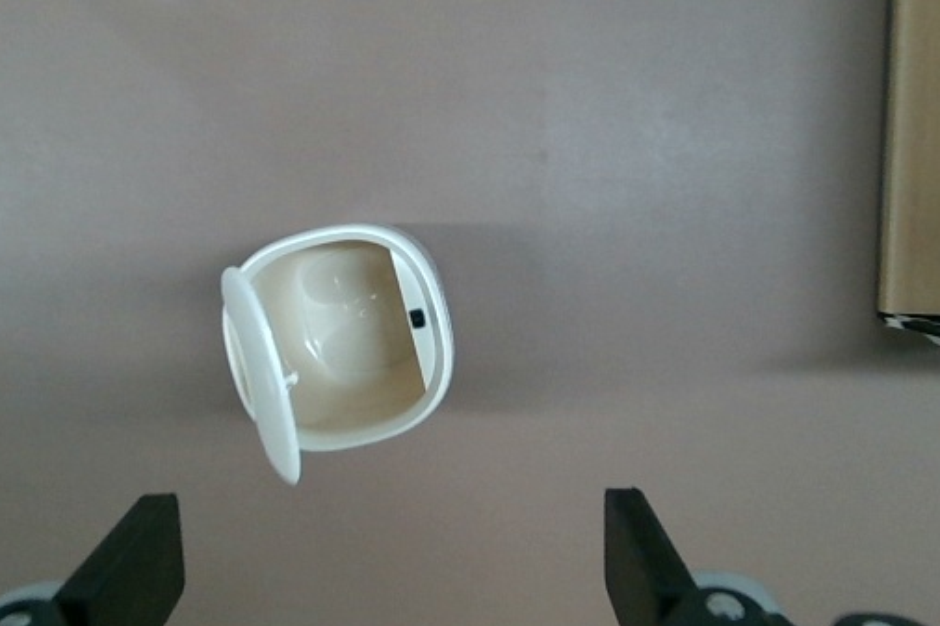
<question>Project the fingertip-to-can vector onto the approach axis: how long is it?
A) 0.18 m
B) 0.37 m</question>
<answer>B) 0.37 m</answer>
<question>What's the sideways correction so the jaws line up with the can?
A) right 0.05 m
B) left 0.05 m</question>
<answer>B) left 0.05 m</answer>
